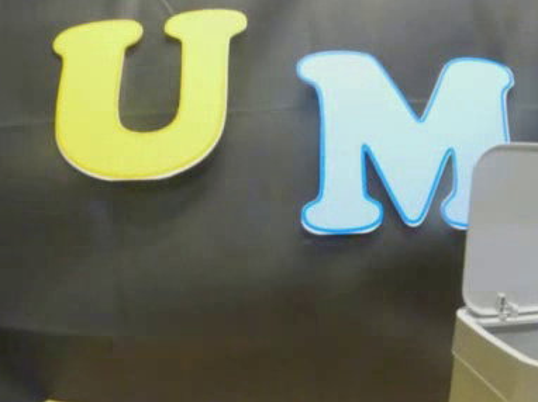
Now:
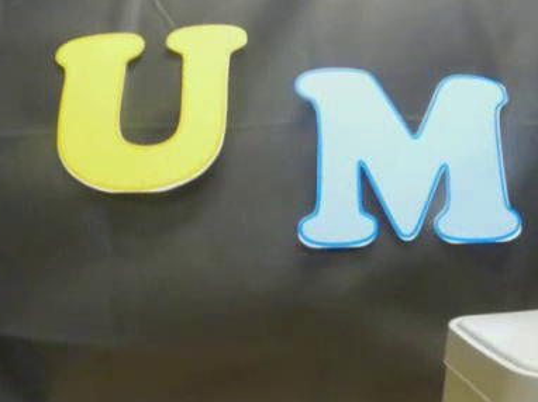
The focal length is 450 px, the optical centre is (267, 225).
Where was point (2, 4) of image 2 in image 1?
out of view
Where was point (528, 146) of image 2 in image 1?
[536, 130]
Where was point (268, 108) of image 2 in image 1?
[269, 93]
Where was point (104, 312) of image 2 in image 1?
[106, 303]
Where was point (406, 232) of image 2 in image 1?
[412, 218]
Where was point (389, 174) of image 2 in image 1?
[394, 159]
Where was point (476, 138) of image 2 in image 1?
[483, 121]
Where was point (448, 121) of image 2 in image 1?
[454, 104]
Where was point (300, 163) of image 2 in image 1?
[303, 148]
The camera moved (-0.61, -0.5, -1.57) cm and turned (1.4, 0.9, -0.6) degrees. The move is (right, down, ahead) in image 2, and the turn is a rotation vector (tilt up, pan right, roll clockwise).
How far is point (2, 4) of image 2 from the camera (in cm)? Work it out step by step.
Same point in image 1: out of view, so can't triangulate
Estimated depth ≈ 72.0 cm
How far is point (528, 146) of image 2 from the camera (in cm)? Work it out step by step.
Same point in image 1: (536, 130)
Lens distortion: too large to triangulate
Estimated depth ≈ 71.5 cm
